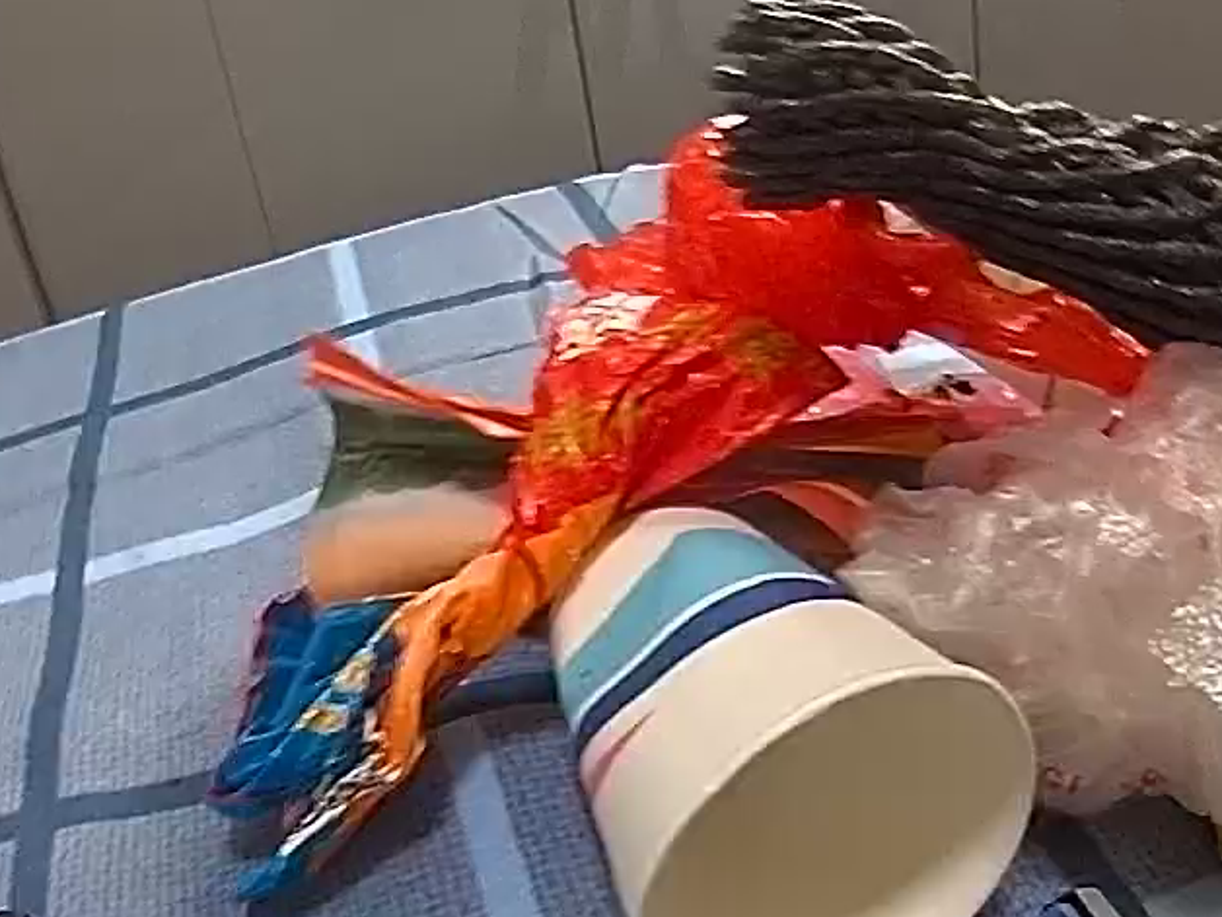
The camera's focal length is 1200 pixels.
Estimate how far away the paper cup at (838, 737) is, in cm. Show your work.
Real span ≈ 6.9 cm
Edges: (590, 800), (1007, 695)
Span in the image = √((1007 - 590)² + (800 - 695)²) = 430 px
Depth = focal length × real span / span in the image = 1200 × 6.9 / 430 = 19.3 cm
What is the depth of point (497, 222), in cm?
49.8
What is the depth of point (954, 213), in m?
0.197
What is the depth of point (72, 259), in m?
1.521
